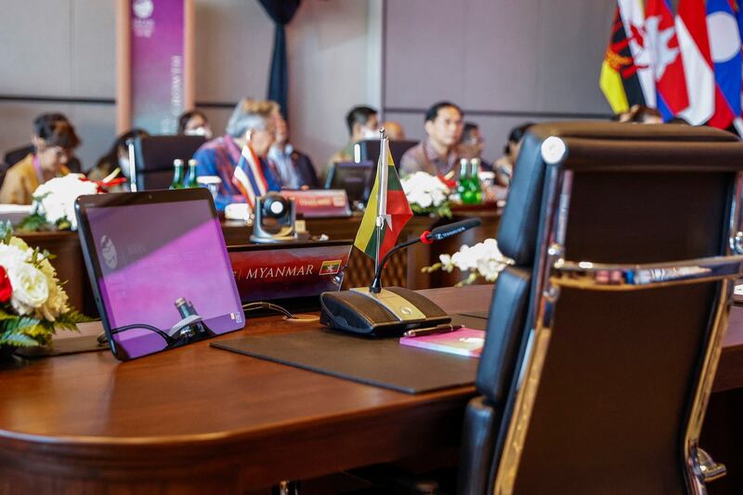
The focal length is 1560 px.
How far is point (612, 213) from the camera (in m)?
2.102
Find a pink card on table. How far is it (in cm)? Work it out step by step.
Pixel: (450, 342)
Opposite edges: (400, 342), (484, 342)
Apparent span = 484 - 400 = 84 px
Physical span: about 13.4 cm
Depth = focal length * physical span / apparent span = 1560 * 13.4 / 84 = 248.9 cm
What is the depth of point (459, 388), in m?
2.226
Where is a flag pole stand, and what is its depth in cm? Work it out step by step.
Pixel: (381, 196)
Opposite edges: (377, 291), (383, 127)
Apparent span = sqrt((383 - 377)^2 + (291 - 127)^2) = 164 px
Physical span: about 28.9 cm
Depth = focal length * physical span / apparent span = 1560 * 28.9 / 164 = 274.9 cm
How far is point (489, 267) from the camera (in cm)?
310.5
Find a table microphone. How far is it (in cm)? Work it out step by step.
Pixel: (388, 300)
Opposite edges: (340, 330), (481, 222)
Apparent span = sqrt((481 - 340)^2 + (330 - 222)^2) = 178 px
Physical span: about 29.6 cm
Depth = focal length * physical span / apparent span = 1560 * 29.6 / 178 = 259.4 cm
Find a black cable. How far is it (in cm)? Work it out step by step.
Pixel: (144, 327)
Opposite edges: (112, 329), (175, 341)
Apparent span = sqrt((175 - 112)^2 + (341 - 329)^2) = 64 px
Physical span: about 10.1 cm
Depth = focal length * physical span / apparent span = 1560 * 10.1 / 64 = 246.2 cm
